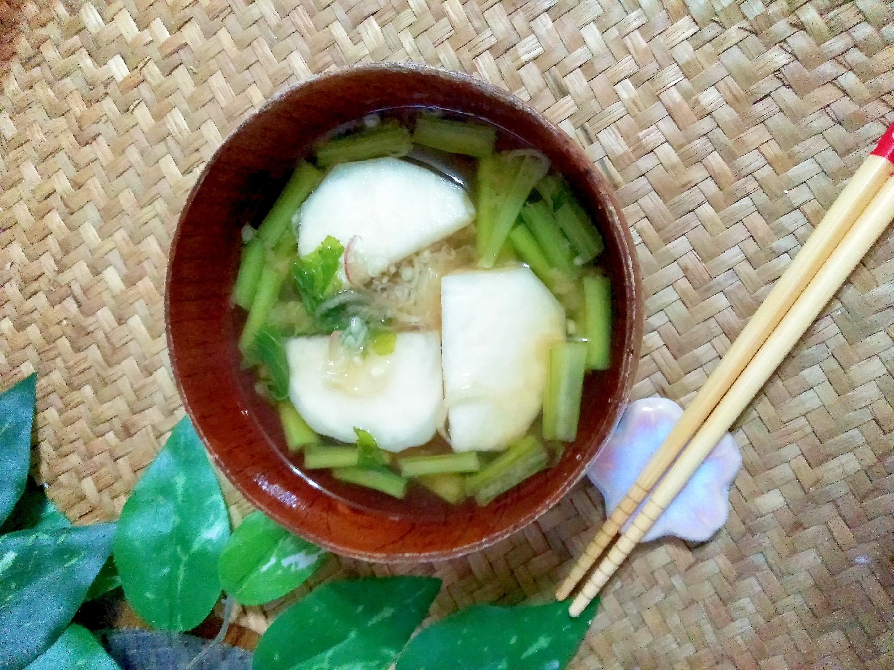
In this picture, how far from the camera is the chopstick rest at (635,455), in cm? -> 24 cm
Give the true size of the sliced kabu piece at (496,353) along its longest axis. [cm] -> 5 cm
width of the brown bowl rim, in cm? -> 11 cm
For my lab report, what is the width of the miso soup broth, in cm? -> 10 cm
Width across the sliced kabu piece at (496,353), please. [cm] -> 3 cm
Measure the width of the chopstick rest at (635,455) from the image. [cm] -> 4 cm
